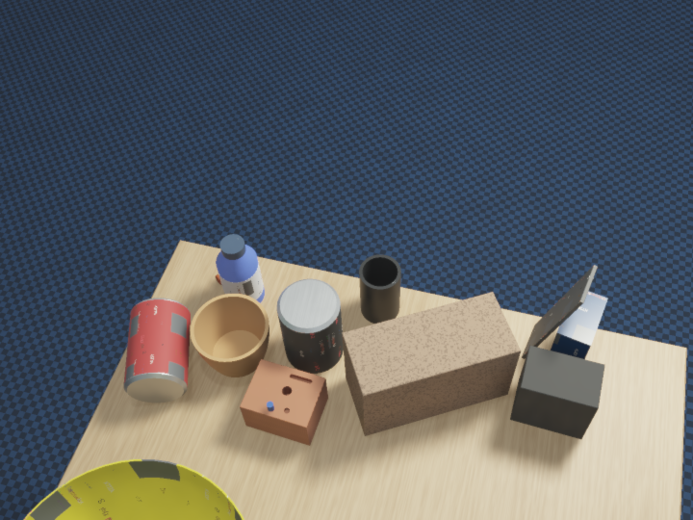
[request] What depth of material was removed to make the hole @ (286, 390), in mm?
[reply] 21
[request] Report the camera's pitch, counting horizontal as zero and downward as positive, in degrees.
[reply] 55
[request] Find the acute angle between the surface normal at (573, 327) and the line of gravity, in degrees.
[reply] 0
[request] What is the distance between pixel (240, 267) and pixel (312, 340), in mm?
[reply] 139
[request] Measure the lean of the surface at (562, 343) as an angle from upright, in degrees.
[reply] 0
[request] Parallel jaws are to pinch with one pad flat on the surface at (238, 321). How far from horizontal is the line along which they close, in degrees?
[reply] 15
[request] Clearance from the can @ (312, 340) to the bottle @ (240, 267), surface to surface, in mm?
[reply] 65
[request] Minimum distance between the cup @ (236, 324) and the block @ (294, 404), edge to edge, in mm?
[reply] 7
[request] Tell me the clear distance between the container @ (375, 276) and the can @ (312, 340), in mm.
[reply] 41
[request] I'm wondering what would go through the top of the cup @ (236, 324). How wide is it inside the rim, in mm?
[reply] 86
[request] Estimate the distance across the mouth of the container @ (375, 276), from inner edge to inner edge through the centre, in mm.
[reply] 43
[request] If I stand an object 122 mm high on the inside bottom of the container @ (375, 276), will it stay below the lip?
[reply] nope
